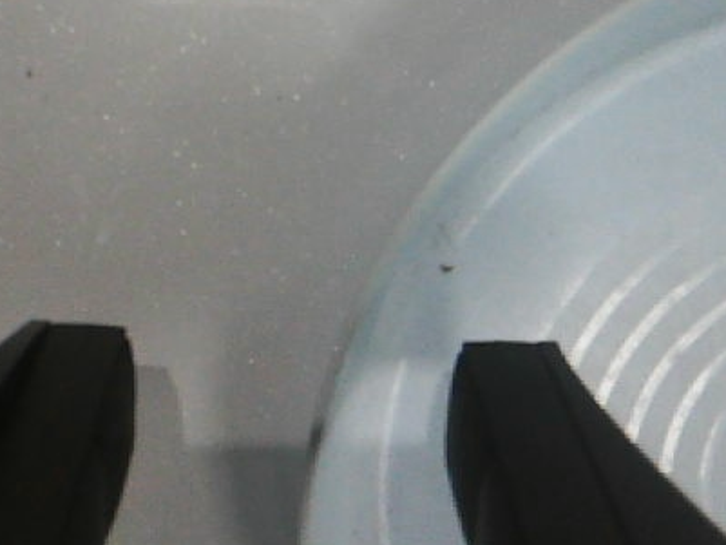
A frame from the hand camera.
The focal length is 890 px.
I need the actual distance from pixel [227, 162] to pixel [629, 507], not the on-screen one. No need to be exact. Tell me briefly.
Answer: About 8 cm apart.
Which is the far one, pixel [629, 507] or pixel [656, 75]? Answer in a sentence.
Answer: I'd go with pixel [656, 75].
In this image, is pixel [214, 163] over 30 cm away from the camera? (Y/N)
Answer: N
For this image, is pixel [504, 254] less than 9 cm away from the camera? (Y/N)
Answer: N
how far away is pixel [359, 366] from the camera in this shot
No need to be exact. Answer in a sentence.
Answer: I'd estimate 15 cm.
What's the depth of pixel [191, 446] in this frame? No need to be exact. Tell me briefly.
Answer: Close to 15 cm.
